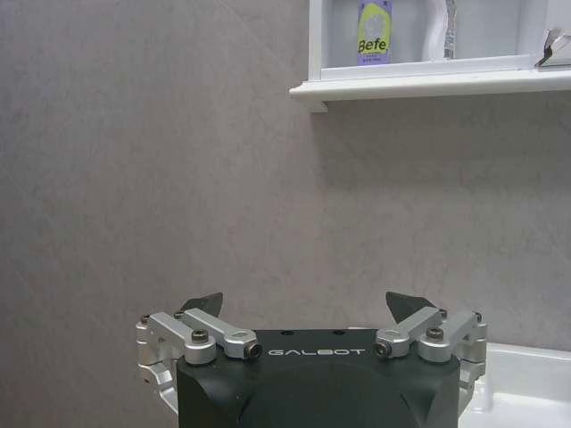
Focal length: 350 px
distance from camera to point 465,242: 544 millimetres
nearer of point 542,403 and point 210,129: point 542,403
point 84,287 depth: 760 millimetres
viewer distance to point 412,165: 554 millimetres
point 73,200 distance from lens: 742 millimetres
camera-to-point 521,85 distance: 408 millimetres
